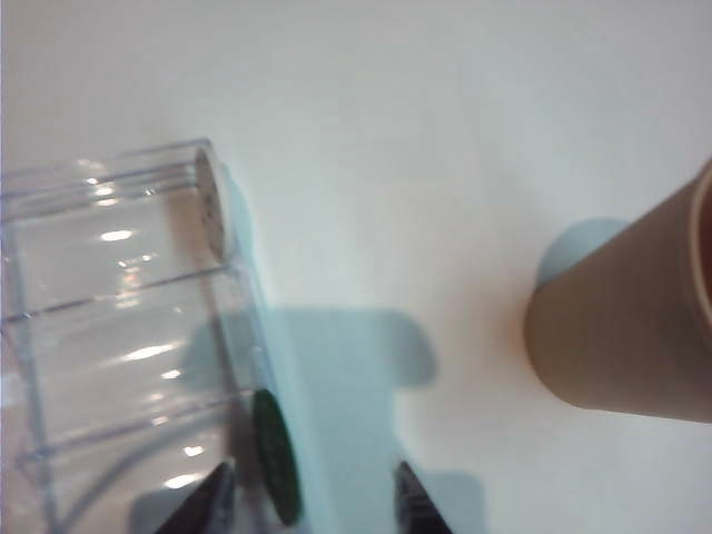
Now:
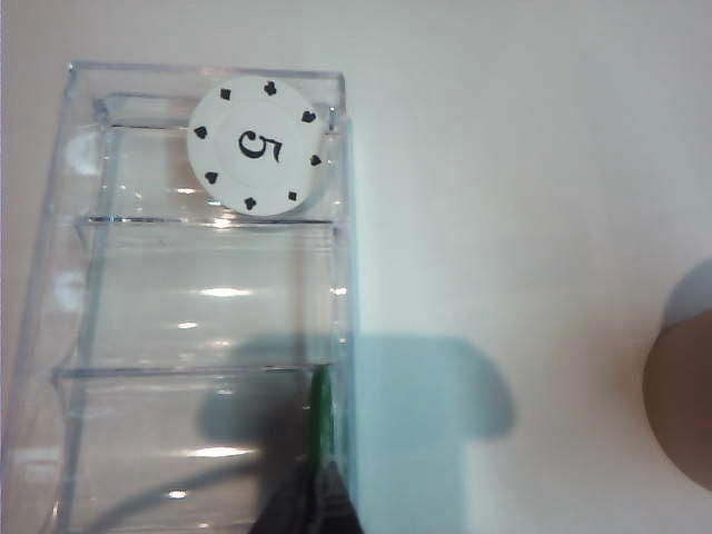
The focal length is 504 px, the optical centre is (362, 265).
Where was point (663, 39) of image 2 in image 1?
[523, 38]
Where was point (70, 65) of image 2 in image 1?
out of view
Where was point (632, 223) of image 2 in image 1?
[507, 204]
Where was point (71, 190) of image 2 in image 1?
out of view
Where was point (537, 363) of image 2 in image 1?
[443, 330]
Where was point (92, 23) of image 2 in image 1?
out of view
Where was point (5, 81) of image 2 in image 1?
out of view
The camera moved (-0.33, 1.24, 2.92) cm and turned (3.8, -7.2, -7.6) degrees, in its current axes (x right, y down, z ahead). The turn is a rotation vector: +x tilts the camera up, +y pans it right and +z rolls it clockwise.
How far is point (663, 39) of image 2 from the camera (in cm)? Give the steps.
In image 1: (523, 38)
Lens distortion: small
Without the rotation = (523, 38) rotated by (-3.8, 7.2, 7.6) degrees = (618, 94)
Parallax in y = 94 - 39 = 55 px
Pixels from centre = 94 - 265 = -171 px
Depth = (focal length · move down - pixels from centre · move ahead) / parallax = (504 · 1.24 - (-171) · 2.92) / 55 = (624.96 - (-499.32)) / 55 = 1124.28 / 55 = 20.4 cm
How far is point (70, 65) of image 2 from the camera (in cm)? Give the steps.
In image 1: out of view, so can't triangulate
Estimated depth ≈ 16.9 cm
